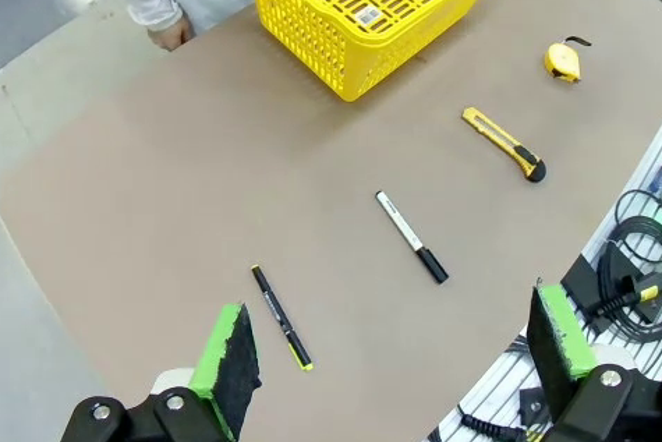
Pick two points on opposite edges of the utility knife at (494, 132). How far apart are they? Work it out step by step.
Physical span ≈ 14.8 cm
Edges: (468, 107), (543, 178)
Apparent span = √((543 − 468)² + (178 − 107)²) = 103 px
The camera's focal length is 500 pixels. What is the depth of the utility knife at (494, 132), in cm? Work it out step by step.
Depth = focal length × physical span / apparent span = 500 × 14.8 / 103 = 71.8 cm
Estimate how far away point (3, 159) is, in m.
1.457
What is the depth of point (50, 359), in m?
1.236
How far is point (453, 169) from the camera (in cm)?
67.3
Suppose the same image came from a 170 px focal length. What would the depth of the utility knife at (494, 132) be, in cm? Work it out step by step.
Depth = focal length × physical span / apparent span = 170 × 14.8 / 103 = 24.4 cm
